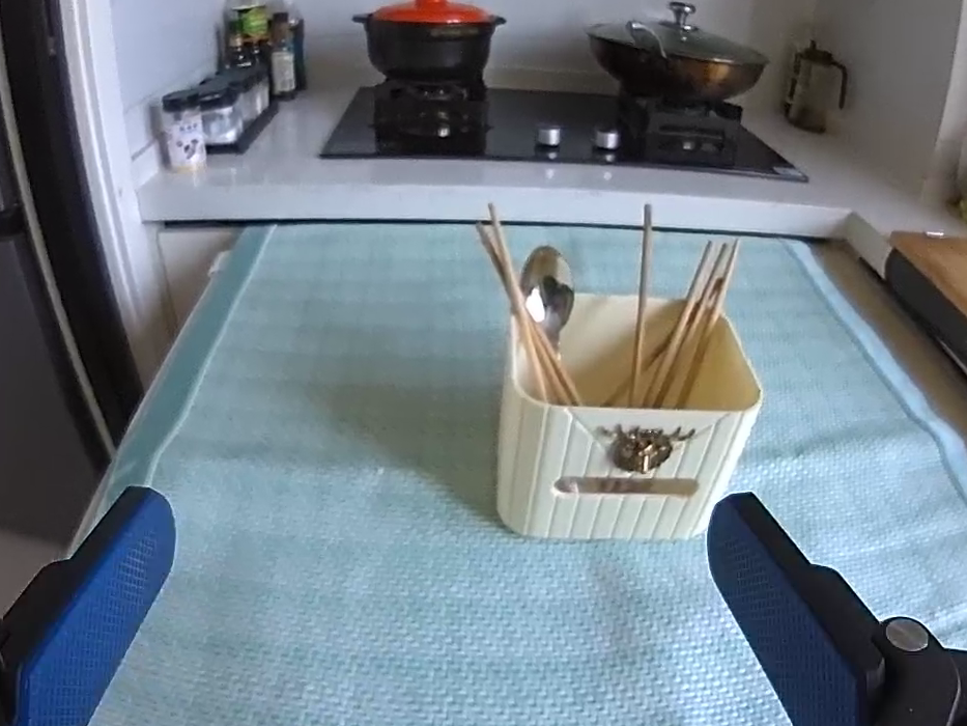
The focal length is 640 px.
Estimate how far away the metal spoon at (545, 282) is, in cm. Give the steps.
Real size ≈ 5.9 cm
Endpoints: (534, 250), (562, 328)
Size in pixels = √((562 - 534)² + (328 - 250)²) = 83 px
Distance from the camera = focal length × real size / size in pixels = 640 × 5.9 / 83 = 45.5 cm
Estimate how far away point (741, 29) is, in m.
1.18
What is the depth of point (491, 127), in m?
1.01
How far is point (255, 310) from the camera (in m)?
0.66
